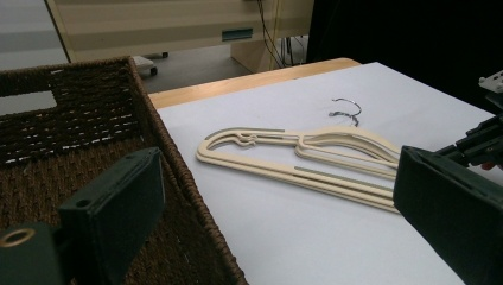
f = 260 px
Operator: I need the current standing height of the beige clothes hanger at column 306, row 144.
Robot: 15 millimeters
